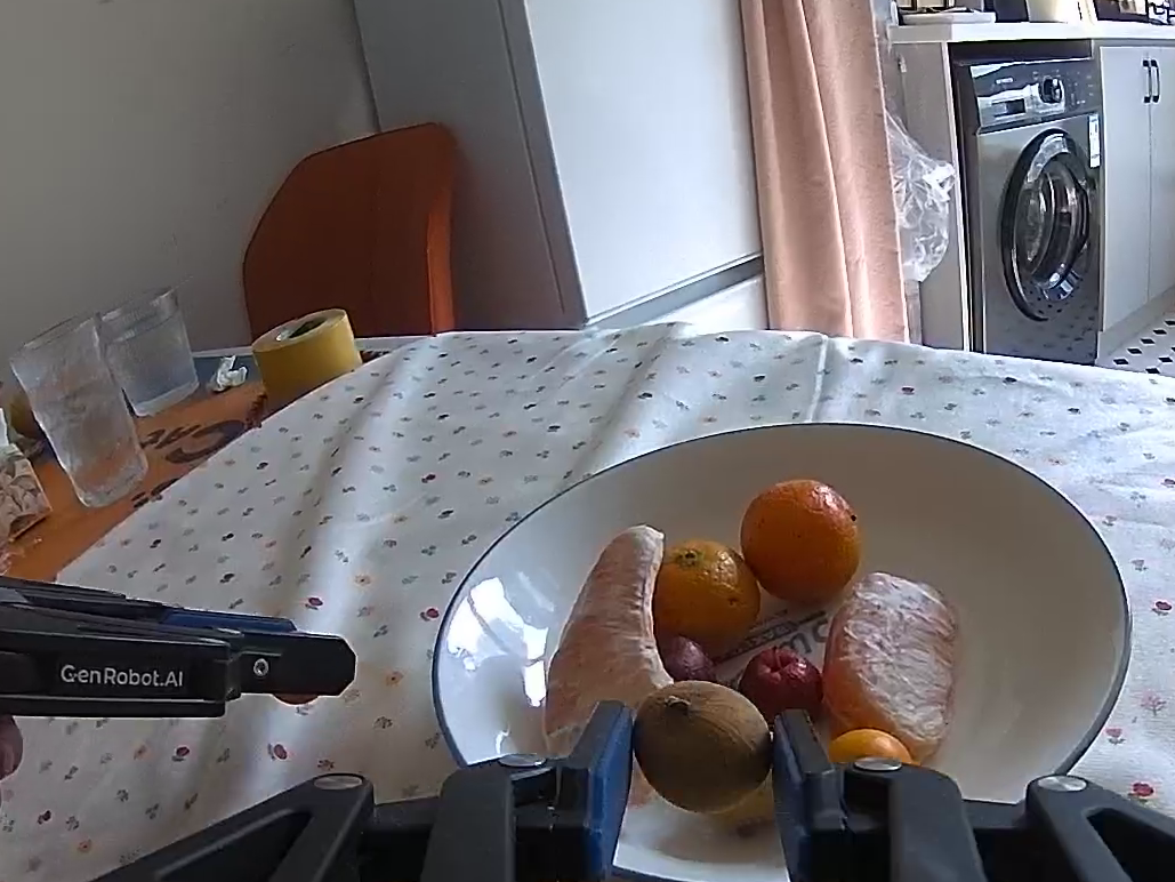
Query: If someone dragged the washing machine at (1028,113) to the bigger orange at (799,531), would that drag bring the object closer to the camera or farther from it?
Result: Closer
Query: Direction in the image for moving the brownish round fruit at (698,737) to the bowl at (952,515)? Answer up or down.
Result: Up
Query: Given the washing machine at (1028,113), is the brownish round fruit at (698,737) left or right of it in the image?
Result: Left
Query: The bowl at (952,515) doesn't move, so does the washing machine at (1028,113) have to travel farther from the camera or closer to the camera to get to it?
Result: Closer
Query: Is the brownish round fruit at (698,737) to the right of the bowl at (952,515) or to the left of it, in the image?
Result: Left
